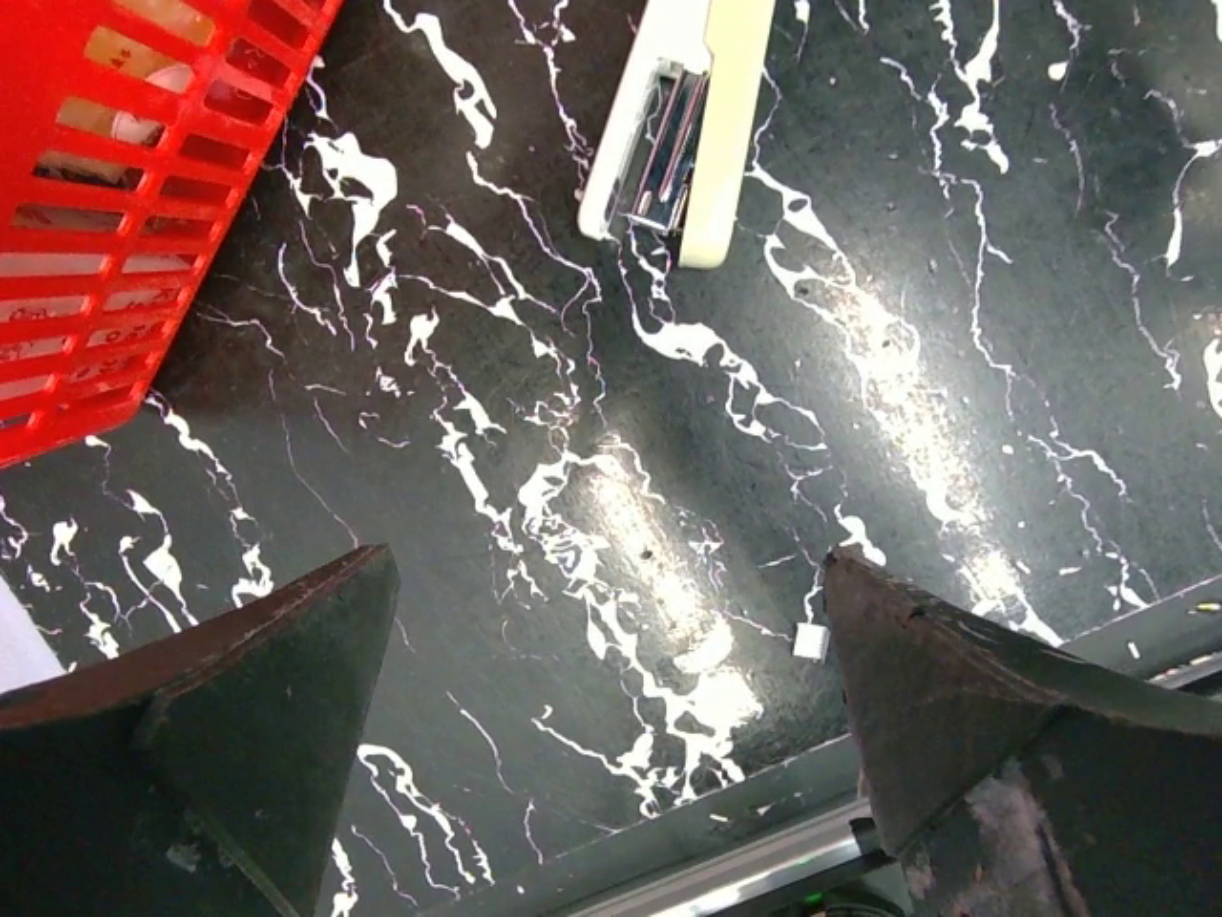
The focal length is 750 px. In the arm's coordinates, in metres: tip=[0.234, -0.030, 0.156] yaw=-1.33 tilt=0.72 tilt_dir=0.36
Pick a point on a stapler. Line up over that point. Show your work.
Stapler: pixel (676, 138)
Where the gripper would land: (645, 457)
Offset right in the picture ≈ 0.009 m
Offset up in the picture ≈ 0.113 m
Picture right, in the arm's axes = (cos(yaw), sin(yaw)) = (cos(-1.33), sin(-1.33)) = (0.238, -0.971)
Picture up, in the arm's axes = (-sin(yaw), cos(yaw)) = (0.971, 0.238)
Move = offset right · picture right + offset up · picture up = 0.009 · (0.238, -0.971) + 0.113 · (0.971, 0.238) = (0.112, 0.018) m
New position = tip + move = (0.234, -0.030) + (0.112, 0.018) = (0.346, -0.012) m
Length of the move = √(0.112² + 0.018²) = 0.113 m
Already lined up (within 0.02 m)? 0.113 ≥ 0.02, so no
